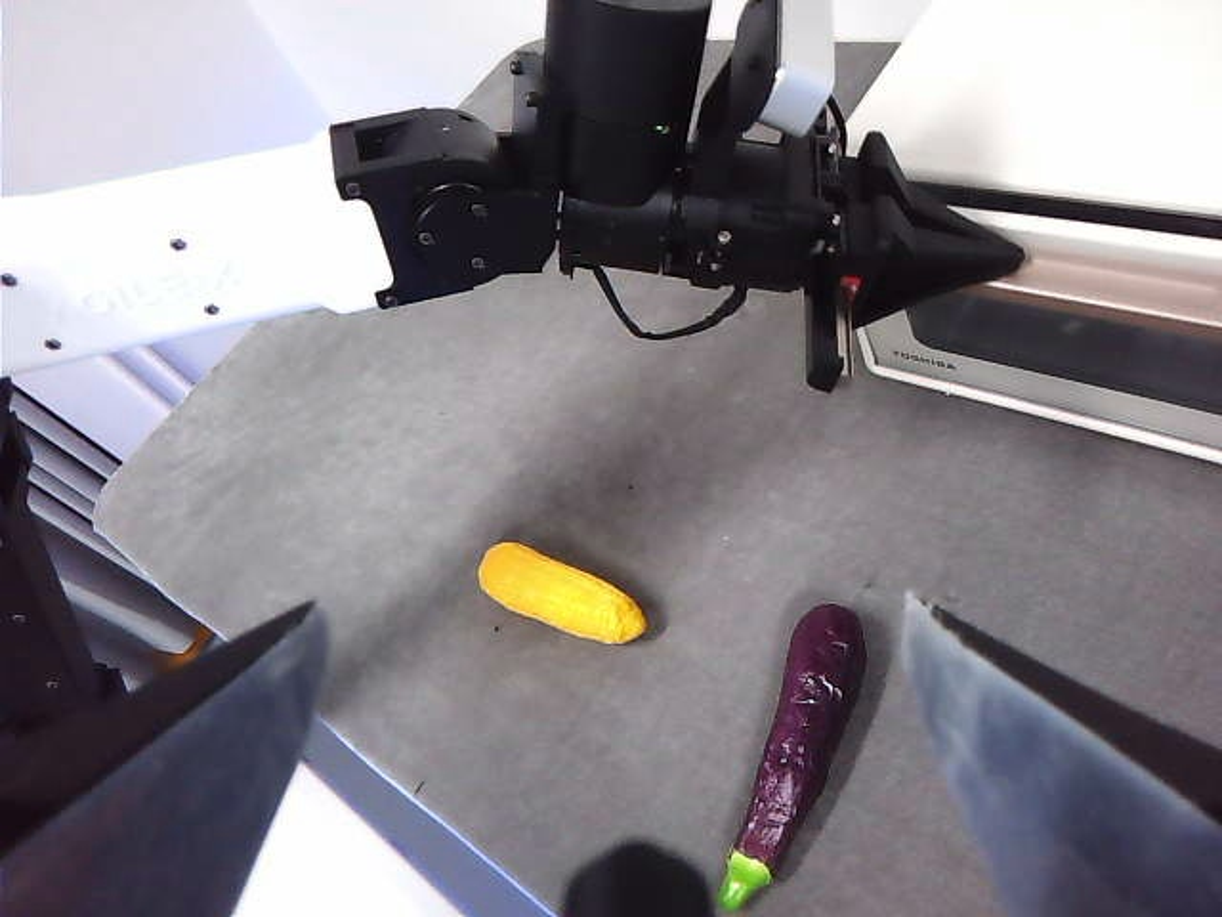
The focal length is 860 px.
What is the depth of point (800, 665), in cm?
47.2
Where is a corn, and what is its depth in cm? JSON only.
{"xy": [531, 583], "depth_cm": 57.1}
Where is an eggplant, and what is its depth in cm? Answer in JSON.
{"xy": [825, 663], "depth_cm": 46.8}
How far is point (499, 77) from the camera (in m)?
1.07
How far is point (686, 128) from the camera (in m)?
0.33
